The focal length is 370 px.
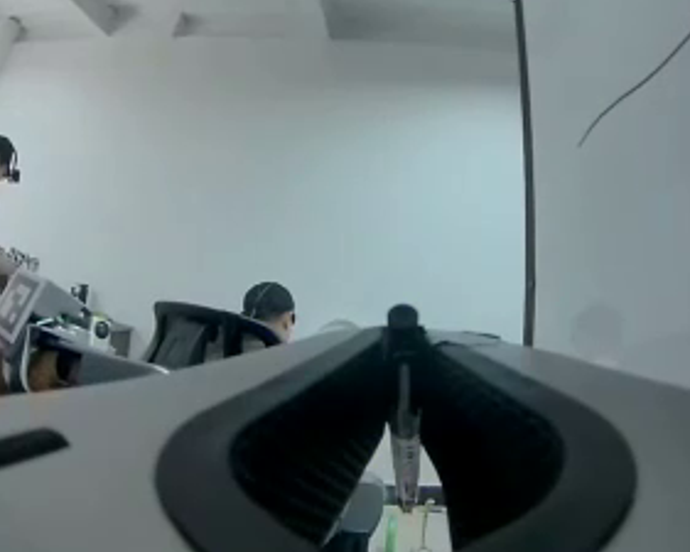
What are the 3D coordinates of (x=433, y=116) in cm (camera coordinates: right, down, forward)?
(57.3, -102.6, 221.3)

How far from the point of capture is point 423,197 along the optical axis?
2.232 meters

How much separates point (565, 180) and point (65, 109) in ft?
12.318

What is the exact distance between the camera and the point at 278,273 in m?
2.375

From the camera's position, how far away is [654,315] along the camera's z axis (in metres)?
0.144

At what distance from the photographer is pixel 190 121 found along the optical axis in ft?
8.102

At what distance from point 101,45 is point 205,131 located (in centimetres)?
151.2

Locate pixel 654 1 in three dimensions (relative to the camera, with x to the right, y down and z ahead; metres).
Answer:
(0.148, -0.120, 0.105)

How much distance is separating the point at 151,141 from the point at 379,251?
1854 millimetres

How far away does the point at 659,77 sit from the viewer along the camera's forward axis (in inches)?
4.61

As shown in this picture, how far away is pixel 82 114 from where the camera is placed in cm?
261.9

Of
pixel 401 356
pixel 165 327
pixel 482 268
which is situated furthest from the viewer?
pixel 482 268

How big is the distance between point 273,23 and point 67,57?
2.095 m

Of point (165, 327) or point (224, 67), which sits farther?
point (224, 67)

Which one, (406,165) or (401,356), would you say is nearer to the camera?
(401,356)

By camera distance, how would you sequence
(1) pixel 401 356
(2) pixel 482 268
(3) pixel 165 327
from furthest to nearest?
(2) pixel 482 268 > (3) pixel 165 327 > (1) pixel 401 356

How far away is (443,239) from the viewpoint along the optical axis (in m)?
2.221

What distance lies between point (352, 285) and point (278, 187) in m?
0.784

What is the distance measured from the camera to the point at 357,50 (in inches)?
90.07

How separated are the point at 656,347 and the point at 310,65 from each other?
8.840ft

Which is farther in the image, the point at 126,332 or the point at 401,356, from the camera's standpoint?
the point at 126,332

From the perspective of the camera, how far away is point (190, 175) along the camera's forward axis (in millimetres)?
2468

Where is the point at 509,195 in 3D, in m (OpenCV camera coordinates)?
(1.033, -0.469, 2.153)
